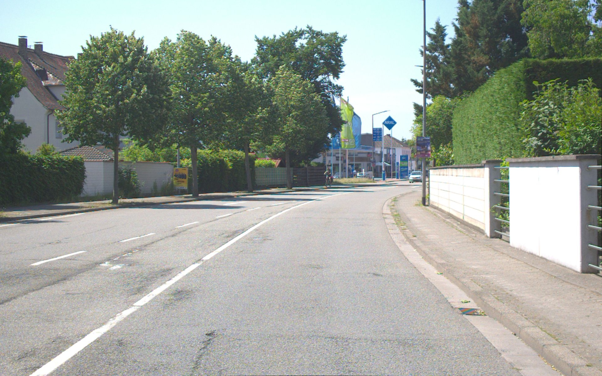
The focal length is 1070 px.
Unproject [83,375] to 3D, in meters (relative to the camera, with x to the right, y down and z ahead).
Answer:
(-1.59, 1.40, 7.93)

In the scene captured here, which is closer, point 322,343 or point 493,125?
point 322,343

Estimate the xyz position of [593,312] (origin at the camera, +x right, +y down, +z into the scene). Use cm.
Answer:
(305, 132, 1116)

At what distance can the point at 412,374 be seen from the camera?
8098 millimetres

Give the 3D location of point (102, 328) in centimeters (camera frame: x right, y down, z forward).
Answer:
(-188, 136, 1023)

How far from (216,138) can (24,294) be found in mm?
46824

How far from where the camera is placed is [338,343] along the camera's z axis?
9.43 meters

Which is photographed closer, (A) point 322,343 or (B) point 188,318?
(A) point 322,343

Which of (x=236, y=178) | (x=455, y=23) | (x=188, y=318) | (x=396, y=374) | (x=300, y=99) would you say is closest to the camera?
(x=396, y=374)

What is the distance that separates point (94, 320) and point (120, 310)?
2.66ft

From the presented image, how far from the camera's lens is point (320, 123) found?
79.8 metres

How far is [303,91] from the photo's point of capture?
7890cm

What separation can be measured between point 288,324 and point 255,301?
1.95 m

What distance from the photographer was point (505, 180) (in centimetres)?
2218

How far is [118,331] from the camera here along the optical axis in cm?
1001

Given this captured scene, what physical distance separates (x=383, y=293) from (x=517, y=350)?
420 cm

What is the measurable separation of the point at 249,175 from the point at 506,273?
6042 cm

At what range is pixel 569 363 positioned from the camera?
8230 millimetres

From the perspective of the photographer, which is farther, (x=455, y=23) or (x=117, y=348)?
(x=455, y=23)

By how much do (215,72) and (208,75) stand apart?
187cm

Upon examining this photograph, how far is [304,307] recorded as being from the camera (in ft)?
38.9

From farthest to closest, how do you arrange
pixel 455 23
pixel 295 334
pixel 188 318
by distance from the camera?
pixel 455 23 → pixel 188 318 → pixel 295 334

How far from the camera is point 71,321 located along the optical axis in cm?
1077
